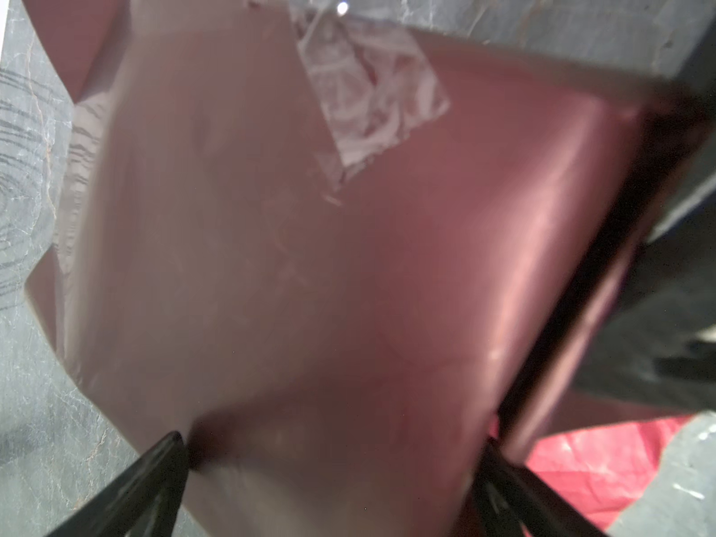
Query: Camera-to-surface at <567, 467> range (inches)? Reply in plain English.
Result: Roughly 4.8 inches from the viewpoint.
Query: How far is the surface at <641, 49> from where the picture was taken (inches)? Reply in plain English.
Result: The depth is 4.5 inches.
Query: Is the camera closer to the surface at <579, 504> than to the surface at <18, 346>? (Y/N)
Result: Y
